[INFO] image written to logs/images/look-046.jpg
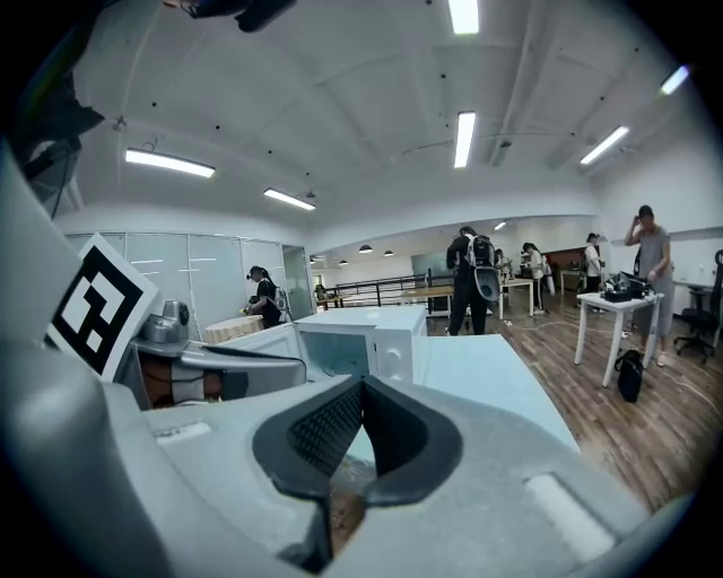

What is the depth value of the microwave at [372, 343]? Approx. 0.46 meters.
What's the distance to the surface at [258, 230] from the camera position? Approx. 3.45 meters.
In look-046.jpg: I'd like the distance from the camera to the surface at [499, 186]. Approx. 2.86 meters.
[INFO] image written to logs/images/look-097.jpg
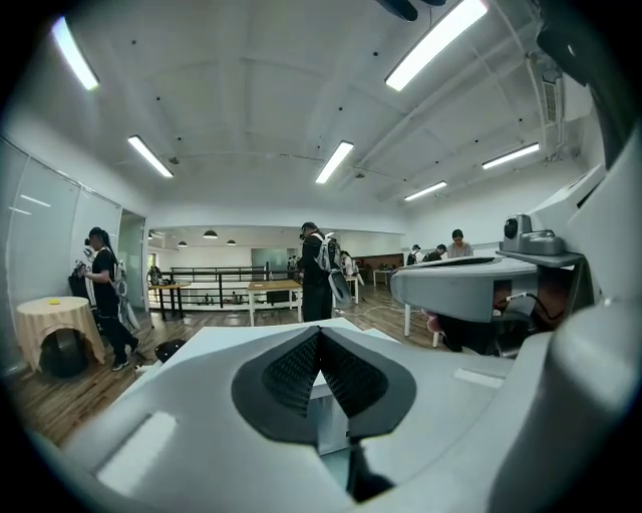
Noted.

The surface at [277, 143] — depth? Approx. 2.67 meters.
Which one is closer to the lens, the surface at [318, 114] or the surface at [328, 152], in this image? The surface at [318, 114].
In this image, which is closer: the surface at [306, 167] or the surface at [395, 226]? The surface at [306, 167].
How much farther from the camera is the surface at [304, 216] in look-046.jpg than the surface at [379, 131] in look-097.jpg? 2.44 meters.
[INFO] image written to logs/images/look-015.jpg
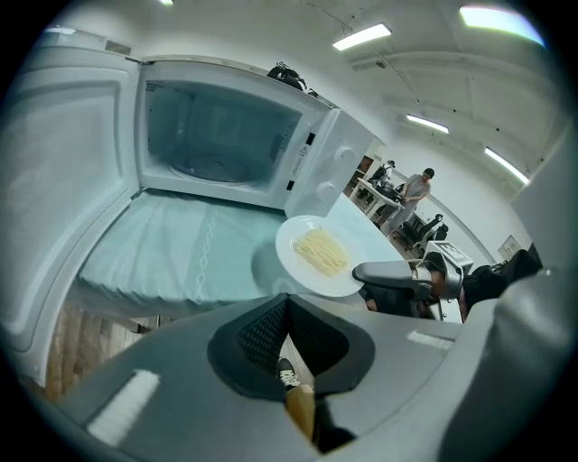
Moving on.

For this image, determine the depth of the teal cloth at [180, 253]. Approx. 0.17 meters.
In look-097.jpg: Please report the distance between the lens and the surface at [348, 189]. Approx. 4.52 meters.
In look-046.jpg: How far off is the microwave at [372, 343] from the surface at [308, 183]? Approx. 4.38 meters.
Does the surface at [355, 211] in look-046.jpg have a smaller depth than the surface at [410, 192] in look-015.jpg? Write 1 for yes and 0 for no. 0
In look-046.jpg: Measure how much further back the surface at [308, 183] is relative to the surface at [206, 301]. Approx. 1.22 meters.
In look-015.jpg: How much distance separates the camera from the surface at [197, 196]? Approx. 0.27 meters.
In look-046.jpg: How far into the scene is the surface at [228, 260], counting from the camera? Approx. 2.82 meters.
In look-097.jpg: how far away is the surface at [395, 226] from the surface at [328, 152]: Approx. 3.51 meters.
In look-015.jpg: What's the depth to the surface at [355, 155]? Approx. 0.22 meters.
